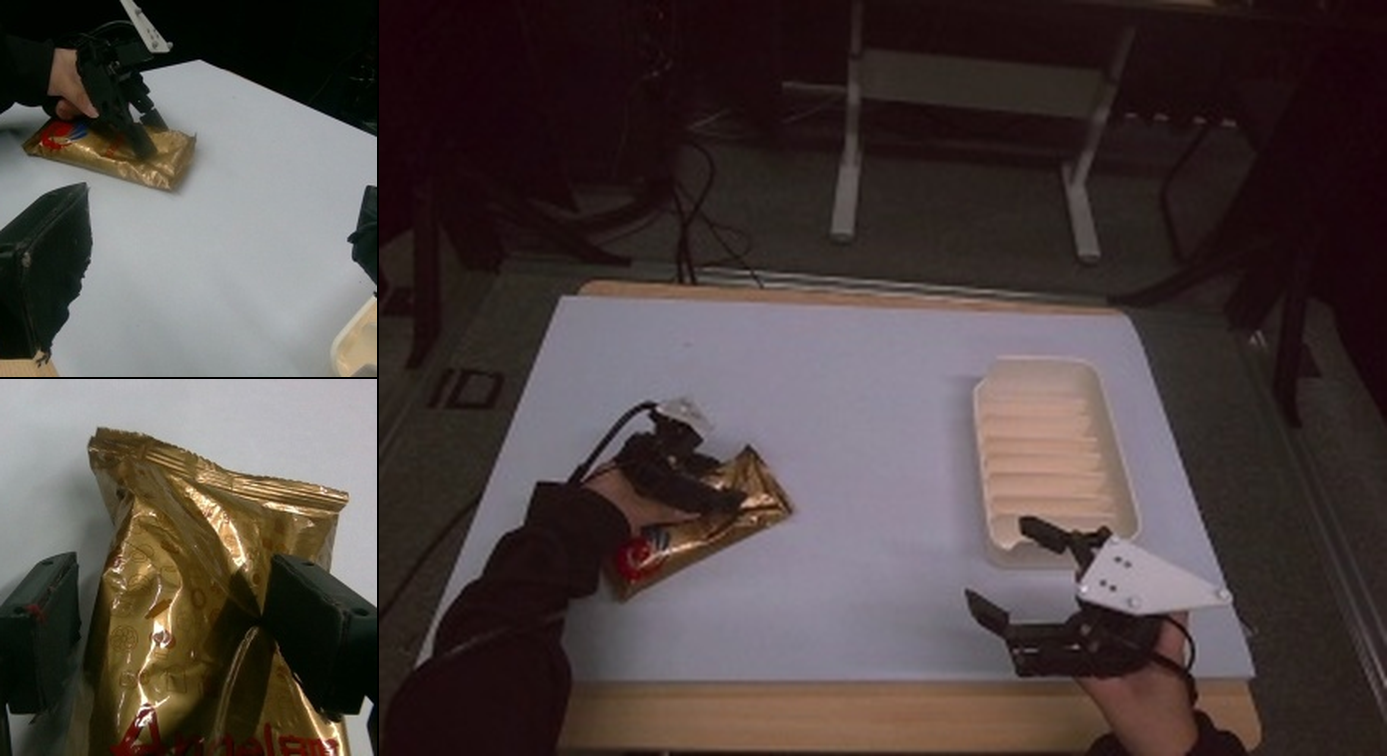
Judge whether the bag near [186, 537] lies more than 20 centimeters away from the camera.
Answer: nope
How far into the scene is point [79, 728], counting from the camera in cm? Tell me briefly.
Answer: The camera sees point [79, 728] at a depth of 7.1 centimeters.
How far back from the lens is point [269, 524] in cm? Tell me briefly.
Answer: Along the camera's viewing axis, point [269, 524] is 9.4 centimeters out.
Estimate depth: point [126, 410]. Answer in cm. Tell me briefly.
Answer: By my estimate, point [126, 410] is 13.3 centimeters from the camera.
